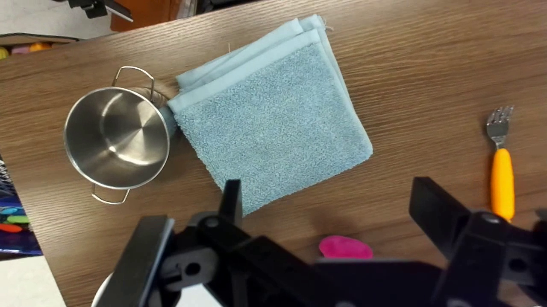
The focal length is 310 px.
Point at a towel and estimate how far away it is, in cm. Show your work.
Location: (273, 128)
Edge pixels: (239, 48), (305, 187)
Size in the image = sqrt((305 - 239)^2 + (187 - 48)^2) = 154 px
Real size: about 17.1 cm
Depth = focal length * real size / size in the image = 310 * 17.1 / 154 = 34.4 cm
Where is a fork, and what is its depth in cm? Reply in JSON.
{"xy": [502, 183], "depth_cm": 37.3}
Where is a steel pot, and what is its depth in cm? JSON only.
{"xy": [119, 141], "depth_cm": 36.2}
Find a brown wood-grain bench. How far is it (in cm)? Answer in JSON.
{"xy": [427, 63], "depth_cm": 34.9}
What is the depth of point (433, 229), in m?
0.14
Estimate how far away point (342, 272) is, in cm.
8.9
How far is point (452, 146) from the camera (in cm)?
37.4
